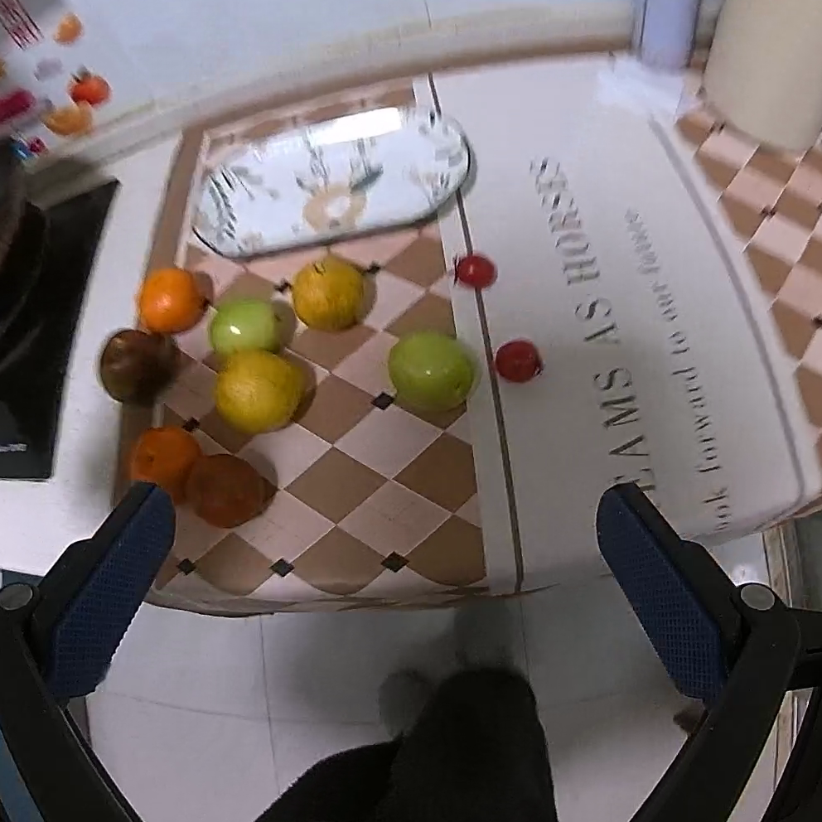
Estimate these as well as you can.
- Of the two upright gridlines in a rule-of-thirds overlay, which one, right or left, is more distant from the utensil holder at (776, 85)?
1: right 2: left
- 2: left
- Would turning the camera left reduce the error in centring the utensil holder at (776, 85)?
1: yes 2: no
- 2: no
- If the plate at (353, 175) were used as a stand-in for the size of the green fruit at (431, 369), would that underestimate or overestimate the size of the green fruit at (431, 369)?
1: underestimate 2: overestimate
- 2: overestimate
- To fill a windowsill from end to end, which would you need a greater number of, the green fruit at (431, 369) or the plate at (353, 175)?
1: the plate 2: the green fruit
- 2: the green fruit
